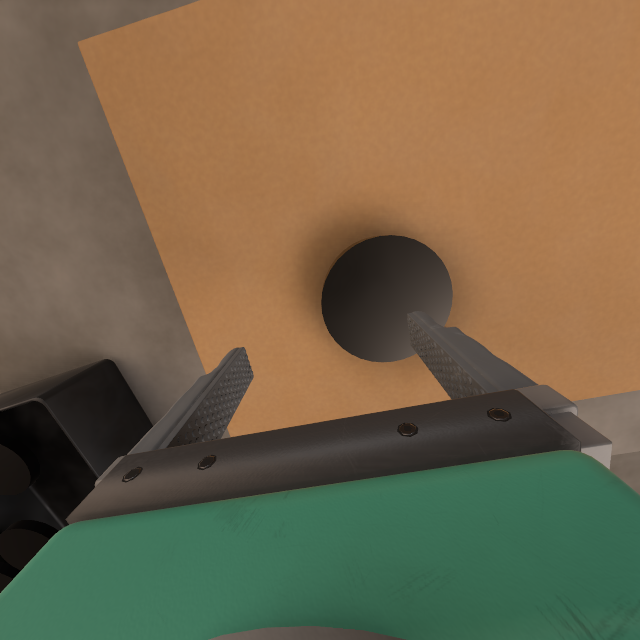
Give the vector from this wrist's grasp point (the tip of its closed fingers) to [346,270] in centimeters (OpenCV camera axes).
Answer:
(1.6, -5.6, 2.5)

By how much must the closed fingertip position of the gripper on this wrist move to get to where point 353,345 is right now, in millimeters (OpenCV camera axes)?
(23, 3, 43)

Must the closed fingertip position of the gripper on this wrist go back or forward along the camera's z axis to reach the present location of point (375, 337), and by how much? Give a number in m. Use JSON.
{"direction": "forward", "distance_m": 0.040}

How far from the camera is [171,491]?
6.2cm

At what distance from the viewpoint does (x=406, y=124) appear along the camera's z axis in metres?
0.20

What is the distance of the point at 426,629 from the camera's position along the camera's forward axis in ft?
0.10

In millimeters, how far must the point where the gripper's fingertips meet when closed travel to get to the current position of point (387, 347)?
67

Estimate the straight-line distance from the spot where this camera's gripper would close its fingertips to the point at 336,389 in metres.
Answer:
0.10

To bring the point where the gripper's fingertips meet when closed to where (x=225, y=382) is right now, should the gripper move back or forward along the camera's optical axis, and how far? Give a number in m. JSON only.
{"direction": "back", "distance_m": 0.037}

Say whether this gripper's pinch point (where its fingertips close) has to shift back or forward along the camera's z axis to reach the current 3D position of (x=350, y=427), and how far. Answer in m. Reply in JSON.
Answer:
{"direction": "back", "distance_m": 0.116}

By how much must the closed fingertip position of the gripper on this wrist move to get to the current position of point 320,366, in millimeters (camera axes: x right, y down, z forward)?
(-4, 28, 81)

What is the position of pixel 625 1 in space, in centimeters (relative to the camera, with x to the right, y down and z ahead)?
(20.3, -21.1, 18.0)

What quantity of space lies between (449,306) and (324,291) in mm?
100

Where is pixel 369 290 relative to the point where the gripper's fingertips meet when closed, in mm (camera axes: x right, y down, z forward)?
(34, -41, 29)

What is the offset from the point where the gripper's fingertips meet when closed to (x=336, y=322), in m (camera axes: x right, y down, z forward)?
(0.009, -0.016, 0.038)

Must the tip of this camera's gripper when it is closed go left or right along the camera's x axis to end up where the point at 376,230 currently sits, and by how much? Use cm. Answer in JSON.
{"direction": "right", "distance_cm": 4.3}

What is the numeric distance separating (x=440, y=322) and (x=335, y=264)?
97 millimetres

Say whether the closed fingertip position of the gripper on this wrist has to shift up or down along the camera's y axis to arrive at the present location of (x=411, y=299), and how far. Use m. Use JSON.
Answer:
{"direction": "up", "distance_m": 0.034}

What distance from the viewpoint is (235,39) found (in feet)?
0.63

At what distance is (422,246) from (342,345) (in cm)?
9.9
